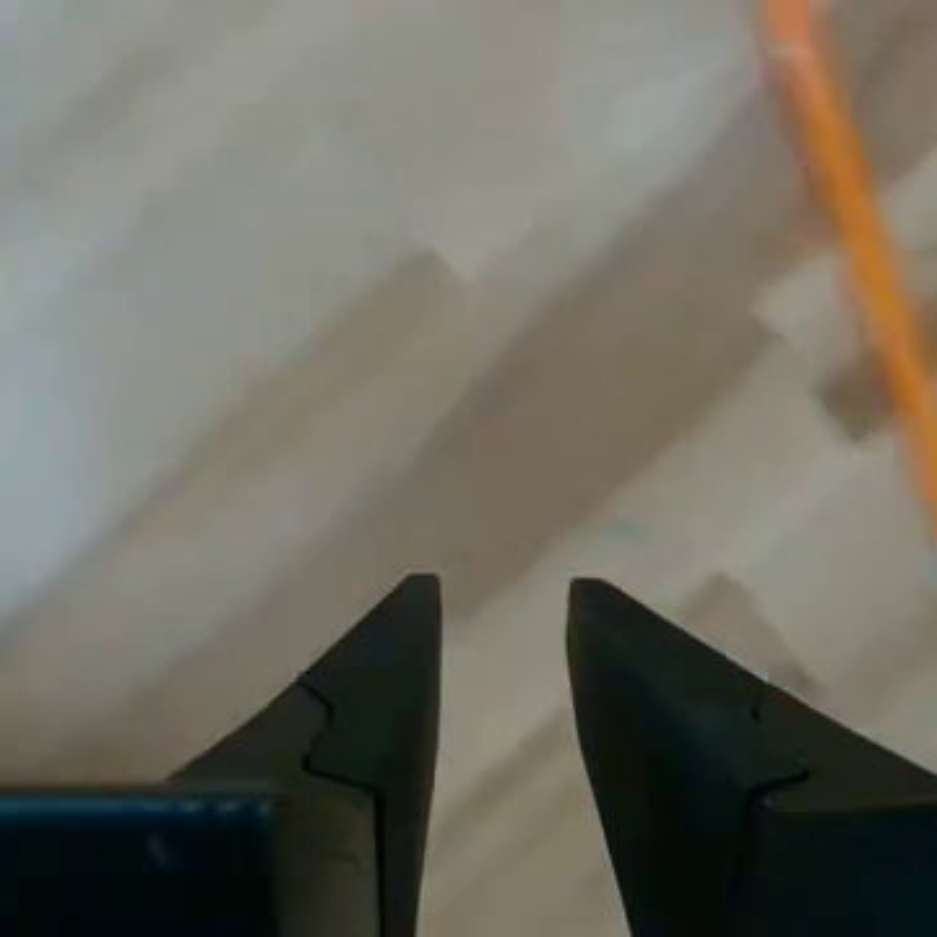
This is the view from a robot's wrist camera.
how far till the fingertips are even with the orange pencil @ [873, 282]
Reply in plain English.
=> That'd be 9.1 cm.
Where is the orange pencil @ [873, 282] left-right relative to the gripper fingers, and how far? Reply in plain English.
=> Roughly 8.4 cm right.
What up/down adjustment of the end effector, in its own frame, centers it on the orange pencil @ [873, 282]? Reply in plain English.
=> Around 3.2 cm up, I think.
